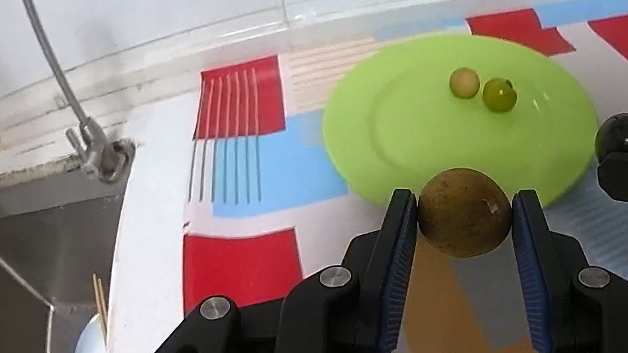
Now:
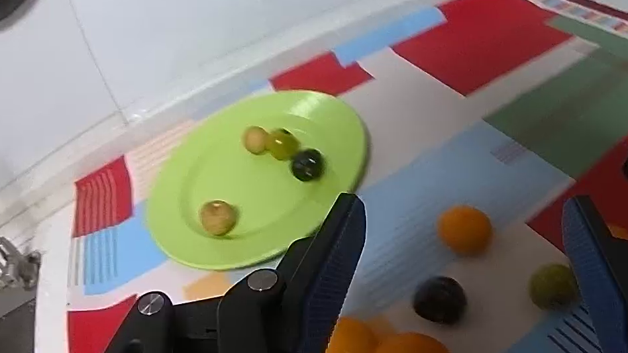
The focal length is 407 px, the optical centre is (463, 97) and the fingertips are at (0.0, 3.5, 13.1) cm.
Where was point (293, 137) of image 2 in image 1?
[513, 90]
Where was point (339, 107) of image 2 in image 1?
[559, 72]
